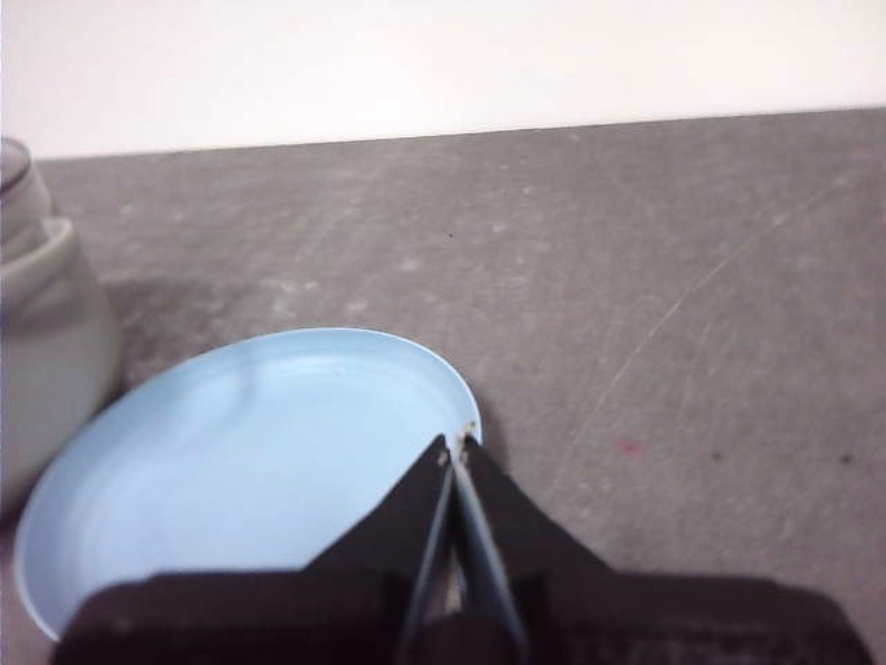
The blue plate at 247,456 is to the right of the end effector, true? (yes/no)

No

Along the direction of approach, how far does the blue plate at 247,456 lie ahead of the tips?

15.6cm

